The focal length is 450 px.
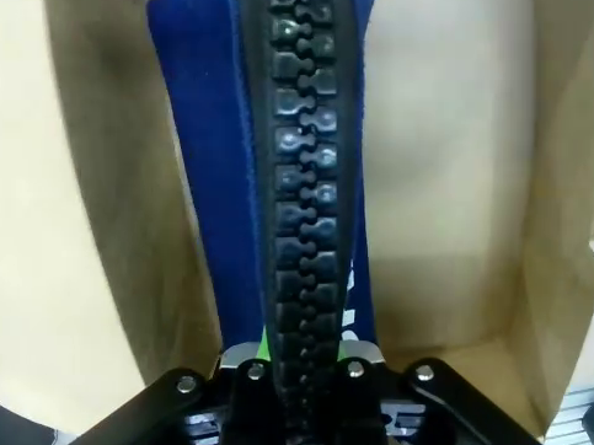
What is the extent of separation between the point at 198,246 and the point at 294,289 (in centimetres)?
13.9

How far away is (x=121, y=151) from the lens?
0.16 m

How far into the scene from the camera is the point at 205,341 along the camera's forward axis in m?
0.24

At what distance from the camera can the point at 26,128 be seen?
0.429 feet

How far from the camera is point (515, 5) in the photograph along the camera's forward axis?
0.17 metres

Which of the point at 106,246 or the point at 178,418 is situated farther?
the point at 106,246

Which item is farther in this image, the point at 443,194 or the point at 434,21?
the point at 443,194

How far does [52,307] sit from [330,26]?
6.09 inches

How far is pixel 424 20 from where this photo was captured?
0.18 metres

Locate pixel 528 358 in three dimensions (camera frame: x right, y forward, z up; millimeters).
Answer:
(125, 208, -74)

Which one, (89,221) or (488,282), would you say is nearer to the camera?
(89,221)

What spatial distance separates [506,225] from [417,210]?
0.169 ft

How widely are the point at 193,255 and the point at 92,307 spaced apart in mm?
80

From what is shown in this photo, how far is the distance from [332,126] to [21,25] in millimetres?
111

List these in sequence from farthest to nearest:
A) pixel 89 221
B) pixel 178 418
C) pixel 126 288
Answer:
pixel 126 288 → pixel 89 221 → pixel 178 418

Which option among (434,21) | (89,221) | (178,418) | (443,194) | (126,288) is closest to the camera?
(178,418)

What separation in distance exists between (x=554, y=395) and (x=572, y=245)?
2.92 inches

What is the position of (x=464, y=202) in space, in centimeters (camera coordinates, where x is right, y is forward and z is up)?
(8.6, 21.5, 1.0)

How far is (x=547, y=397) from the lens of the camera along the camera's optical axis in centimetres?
18.2

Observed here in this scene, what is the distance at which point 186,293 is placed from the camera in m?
0.22

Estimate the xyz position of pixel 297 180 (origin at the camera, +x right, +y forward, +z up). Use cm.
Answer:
(0.0, 9.3, 0.9)

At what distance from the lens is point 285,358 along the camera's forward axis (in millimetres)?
113

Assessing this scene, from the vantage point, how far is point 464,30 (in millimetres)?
182
